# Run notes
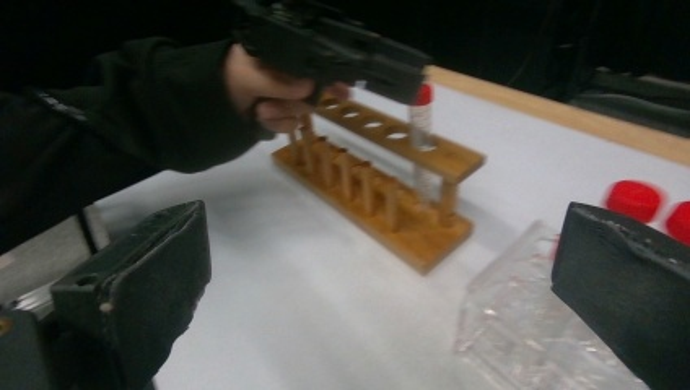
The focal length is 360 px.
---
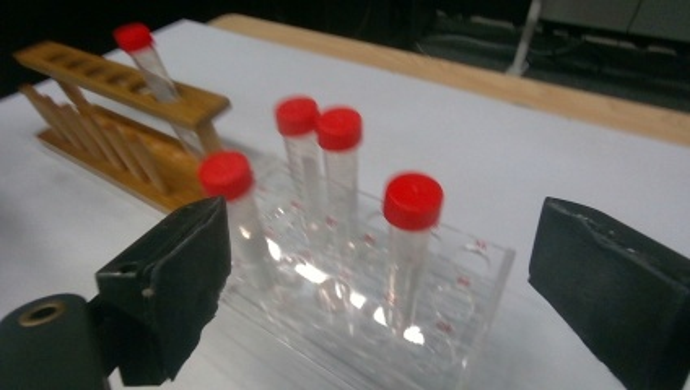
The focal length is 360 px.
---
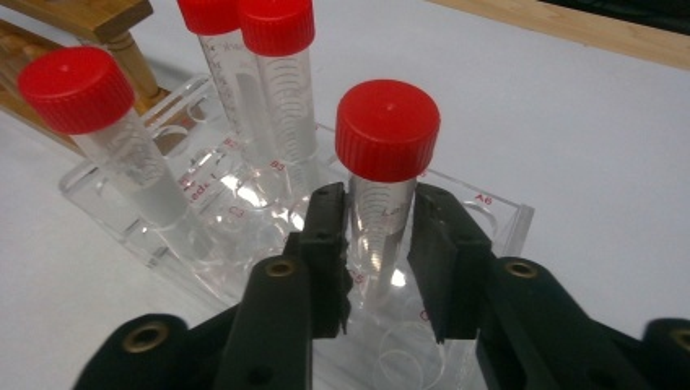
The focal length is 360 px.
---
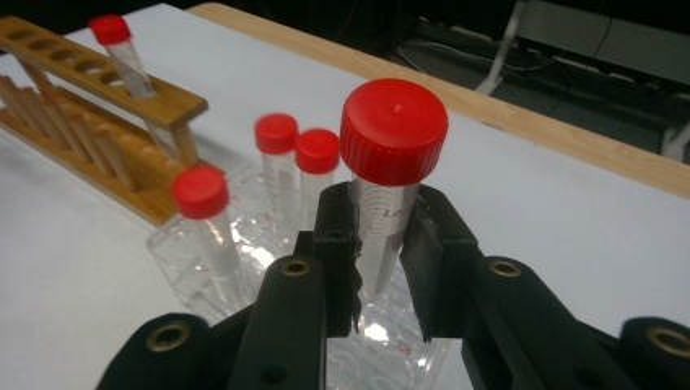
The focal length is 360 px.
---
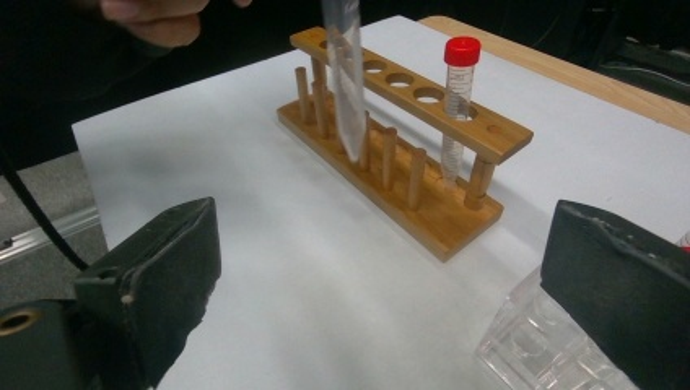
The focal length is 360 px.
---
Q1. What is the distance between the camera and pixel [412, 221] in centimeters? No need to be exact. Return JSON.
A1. {"result_cm": 27}

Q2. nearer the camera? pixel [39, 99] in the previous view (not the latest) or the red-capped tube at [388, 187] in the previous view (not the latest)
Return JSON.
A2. {"result": "red-capped tube at [388, 187] in the previous view (not the latest)"}

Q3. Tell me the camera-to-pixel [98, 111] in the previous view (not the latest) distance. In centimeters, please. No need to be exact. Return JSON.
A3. {"result_cm": 35}

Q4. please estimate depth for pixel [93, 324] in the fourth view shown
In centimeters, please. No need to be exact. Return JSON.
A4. {"result_cm": 22}

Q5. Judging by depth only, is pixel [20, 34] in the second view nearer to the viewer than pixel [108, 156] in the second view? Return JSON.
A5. {"result": false}

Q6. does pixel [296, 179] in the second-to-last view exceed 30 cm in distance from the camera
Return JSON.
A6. {"result": false}

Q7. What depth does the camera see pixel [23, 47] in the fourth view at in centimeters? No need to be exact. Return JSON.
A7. {"result_cm": 29}

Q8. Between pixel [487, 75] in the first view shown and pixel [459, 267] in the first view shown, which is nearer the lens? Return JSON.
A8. {"result": "pixel [459, 267] in the first view shown"}

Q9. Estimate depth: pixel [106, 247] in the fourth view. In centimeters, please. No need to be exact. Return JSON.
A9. {"result_cm": 26}

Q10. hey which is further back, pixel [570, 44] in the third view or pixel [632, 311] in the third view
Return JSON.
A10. {"result": "pixel [570, 44] in the third view"}

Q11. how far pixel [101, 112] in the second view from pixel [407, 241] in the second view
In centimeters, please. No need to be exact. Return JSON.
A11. {"result_cm": 40}

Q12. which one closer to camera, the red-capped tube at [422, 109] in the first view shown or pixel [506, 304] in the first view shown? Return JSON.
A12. {"result": "pixel [506, 304] in the first view shown"}

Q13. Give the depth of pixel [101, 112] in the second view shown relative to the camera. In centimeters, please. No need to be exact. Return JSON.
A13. {"result_cm": 38}

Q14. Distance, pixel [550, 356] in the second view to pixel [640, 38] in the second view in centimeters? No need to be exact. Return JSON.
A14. {"result_cm": 209}

